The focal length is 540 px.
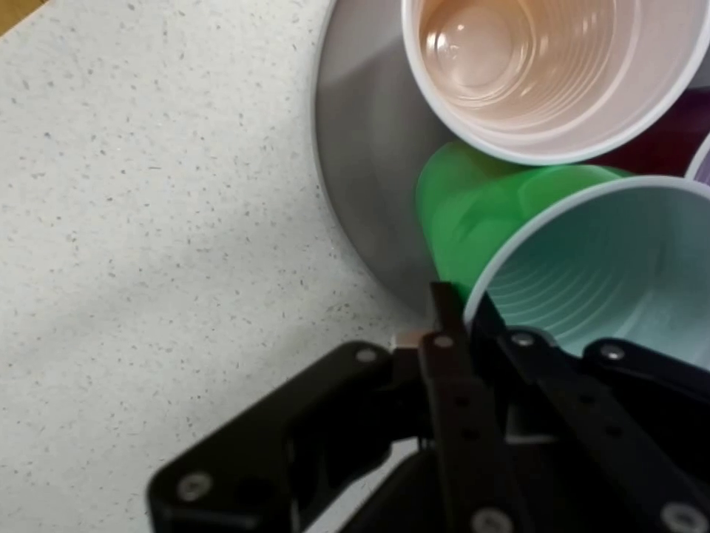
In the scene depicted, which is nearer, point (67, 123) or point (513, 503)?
point (513, 503)

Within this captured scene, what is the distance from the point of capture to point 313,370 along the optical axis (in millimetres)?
117

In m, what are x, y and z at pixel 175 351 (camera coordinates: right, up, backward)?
(-0.105, -0.049, -0.316)

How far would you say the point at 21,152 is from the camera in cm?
27.8

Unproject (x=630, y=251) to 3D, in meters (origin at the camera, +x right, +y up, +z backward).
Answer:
(0.096, 0.005, -0.190)

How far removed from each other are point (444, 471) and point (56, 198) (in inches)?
10.80

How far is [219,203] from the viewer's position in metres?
0.29

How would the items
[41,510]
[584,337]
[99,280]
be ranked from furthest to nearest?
[41,510]
[99,280]
[584,337]

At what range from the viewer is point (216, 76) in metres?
0.27

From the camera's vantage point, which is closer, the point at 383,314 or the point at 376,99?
the point at 376,99

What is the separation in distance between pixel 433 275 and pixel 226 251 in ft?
0.38

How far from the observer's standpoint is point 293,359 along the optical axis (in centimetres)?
32.1

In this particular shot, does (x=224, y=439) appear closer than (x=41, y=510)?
Yes

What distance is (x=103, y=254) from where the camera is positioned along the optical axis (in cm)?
29.6

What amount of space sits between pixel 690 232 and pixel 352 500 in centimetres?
12.7

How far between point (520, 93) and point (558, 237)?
7.7 centimetres

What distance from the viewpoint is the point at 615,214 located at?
0.630ft

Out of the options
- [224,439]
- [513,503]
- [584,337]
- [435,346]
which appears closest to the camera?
[513,503]

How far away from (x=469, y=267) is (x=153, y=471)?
0.28m

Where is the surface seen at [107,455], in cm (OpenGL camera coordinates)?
(-15.3, -11.7, -33.6)

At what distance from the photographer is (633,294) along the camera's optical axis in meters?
0.19

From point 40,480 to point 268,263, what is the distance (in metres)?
0.20

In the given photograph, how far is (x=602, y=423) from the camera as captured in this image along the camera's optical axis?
0.09 meters
